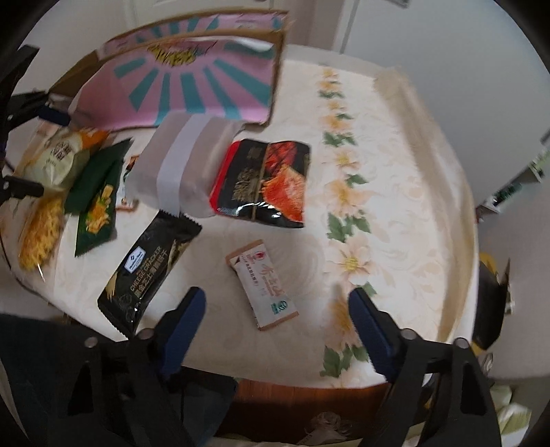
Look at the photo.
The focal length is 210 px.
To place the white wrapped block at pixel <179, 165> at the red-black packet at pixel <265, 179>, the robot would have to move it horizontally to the right in the image.
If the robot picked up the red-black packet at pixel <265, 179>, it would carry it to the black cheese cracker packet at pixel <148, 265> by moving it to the left in the frame.
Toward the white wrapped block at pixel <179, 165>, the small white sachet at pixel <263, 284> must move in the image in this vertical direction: up.
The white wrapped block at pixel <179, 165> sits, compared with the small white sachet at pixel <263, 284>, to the left in the photo.
